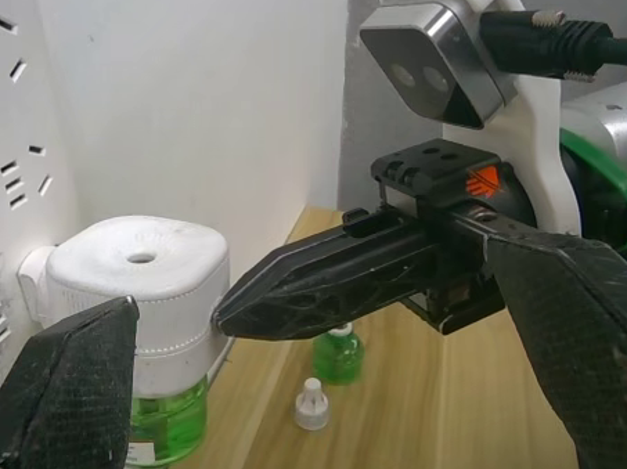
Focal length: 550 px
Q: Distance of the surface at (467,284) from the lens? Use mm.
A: 171 millimeters
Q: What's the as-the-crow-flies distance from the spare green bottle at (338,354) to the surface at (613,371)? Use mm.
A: 352 millimeters
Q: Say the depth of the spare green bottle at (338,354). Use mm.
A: 414 millimeters
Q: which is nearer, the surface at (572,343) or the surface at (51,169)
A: The surface at (572,343)
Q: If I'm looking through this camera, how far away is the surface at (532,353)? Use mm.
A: 94 millimeters
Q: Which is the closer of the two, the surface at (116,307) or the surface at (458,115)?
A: The surface at (116,307)
